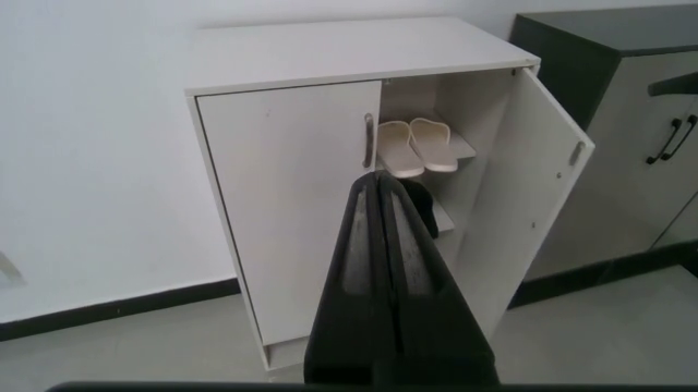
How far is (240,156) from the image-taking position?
0.51 metres

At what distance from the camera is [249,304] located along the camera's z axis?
2.323 feet

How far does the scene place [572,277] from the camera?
3.838ft

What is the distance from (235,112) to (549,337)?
1.15 metres

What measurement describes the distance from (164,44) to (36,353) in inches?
36.07

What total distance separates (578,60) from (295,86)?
54.1cm

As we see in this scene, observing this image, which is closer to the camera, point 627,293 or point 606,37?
point 606,37

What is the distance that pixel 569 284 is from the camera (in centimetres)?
121.0

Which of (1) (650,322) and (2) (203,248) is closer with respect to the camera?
(2) (203,248)

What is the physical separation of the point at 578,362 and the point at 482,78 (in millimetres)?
945

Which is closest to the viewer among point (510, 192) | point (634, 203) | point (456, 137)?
point (510, 192)

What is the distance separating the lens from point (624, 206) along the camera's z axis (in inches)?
36.82

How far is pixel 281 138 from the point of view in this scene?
0.51 metres

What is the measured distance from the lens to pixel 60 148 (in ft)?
2.36

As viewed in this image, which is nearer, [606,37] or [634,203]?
[606,37]

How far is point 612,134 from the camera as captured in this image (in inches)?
27.79

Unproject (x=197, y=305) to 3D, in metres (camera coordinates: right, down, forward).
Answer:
(-0.446, 0.320, 1.078)

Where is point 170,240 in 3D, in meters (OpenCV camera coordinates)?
(-0.455, 0.106, 0.928)

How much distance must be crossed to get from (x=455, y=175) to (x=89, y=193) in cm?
82.2

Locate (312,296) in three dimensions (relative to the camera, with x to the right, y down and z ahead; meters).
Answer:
(-0.073, 0.209, 0.768)

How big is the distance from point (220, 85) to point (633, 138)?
0.81 meters

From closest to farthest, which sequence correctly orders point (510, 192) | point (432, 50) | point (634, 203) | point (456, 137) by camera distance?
point (432, 50)
point (510, 192)
point (456, 137)
point (634, 203)

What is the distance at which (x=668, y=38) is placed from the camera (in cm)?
65.8
